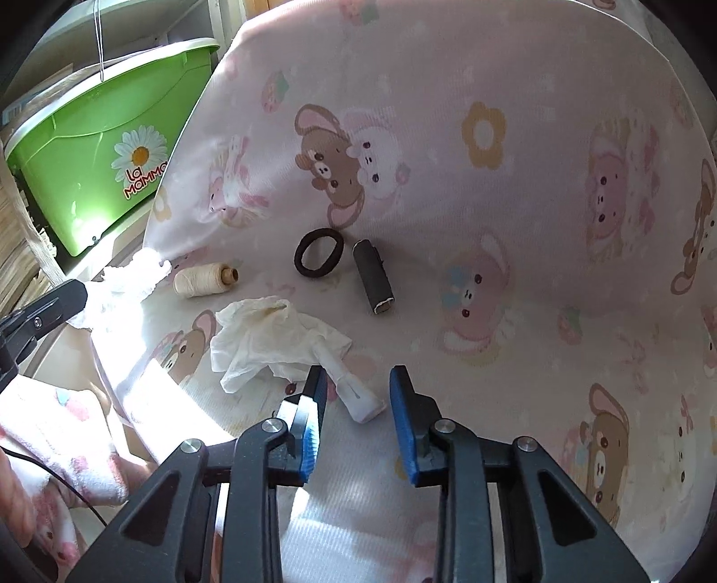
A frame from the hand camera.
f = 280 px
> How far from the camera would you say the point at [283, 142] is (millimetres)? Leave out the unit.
144
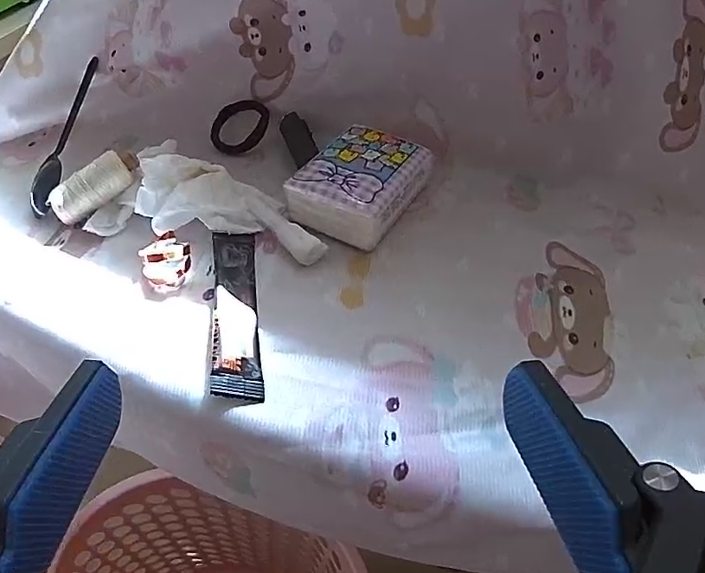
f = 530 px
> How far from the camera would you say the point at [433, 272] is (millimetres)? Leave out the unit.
263
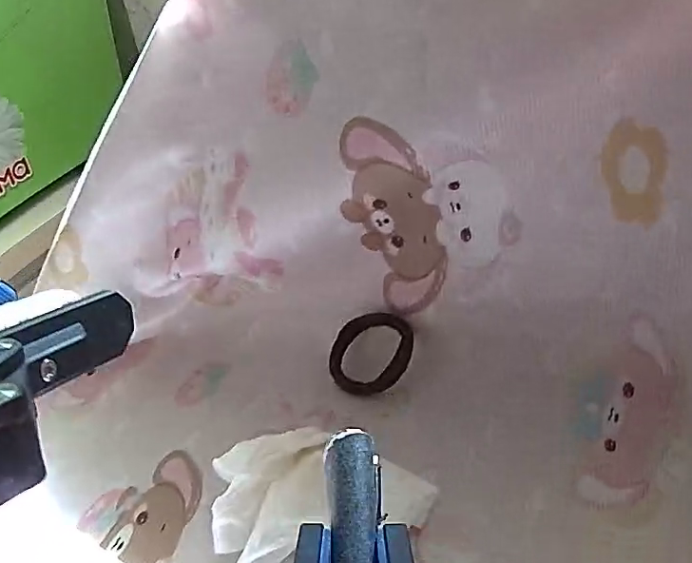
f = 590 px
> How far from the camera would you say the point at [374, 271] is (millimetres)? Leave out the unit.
256
